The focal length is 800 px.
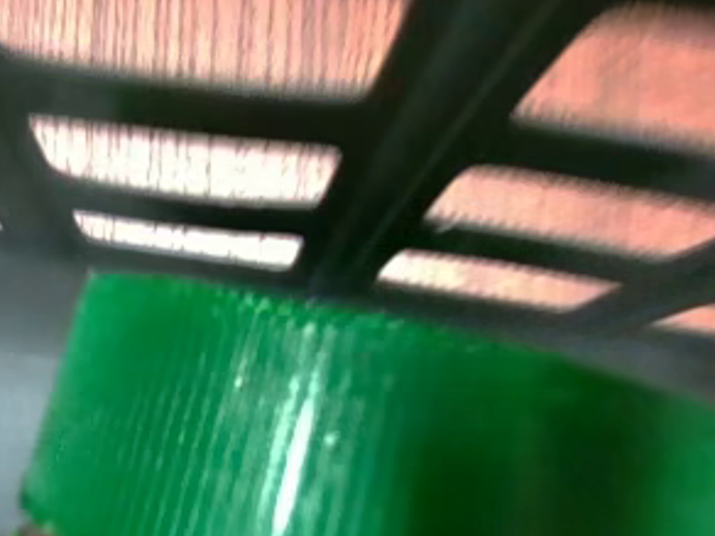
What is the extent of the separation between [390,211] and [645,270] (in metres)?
0.029

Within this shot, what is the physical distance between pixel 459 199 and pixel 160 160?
0.027 meters

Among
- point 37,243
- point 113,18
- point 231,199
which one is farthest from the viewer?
point 37,243

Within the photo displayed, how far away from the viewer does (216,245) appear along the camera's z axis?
94mm

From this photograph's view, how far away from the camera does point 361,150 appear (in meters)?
0.066

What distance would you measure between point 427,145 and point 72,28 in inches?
1.10

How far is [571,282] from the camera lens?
94 millimetres

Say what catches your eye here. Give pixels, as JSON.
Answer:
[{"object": "green-capped jar", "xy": [373, 495]}]

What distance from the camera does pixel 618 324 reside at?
0.358 feet

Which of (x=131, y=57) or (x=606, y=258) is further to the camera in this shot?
(x=606, y=258)

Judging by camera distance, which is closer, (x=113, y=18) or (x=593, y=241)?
(x=113, y=18)

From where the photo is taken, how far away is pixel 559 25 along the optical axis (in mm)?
48

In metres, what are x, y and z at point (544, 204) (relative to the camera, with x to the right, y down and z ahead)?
(0.016, -0.006, 0.074)

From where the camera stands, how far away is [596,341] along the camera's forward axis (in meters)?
0.118

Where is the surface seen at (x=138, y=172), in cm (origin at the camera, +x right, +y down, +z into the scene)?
(-2.1, -0.9, 7.4)

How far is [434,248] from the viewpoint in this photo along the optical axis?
88 millimetres

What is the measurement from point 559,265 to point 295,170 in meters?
0.034

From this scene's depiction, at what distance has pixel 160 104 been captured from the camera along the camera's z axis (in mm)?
60
